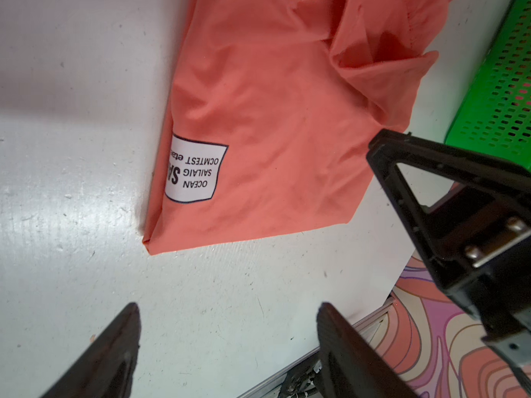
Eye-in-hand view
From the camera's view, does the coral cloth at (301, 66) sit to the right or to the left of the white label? right
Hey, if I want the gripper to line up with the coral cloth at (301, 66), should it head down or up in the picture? up
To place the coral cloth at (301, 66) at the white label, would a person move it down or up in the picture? down
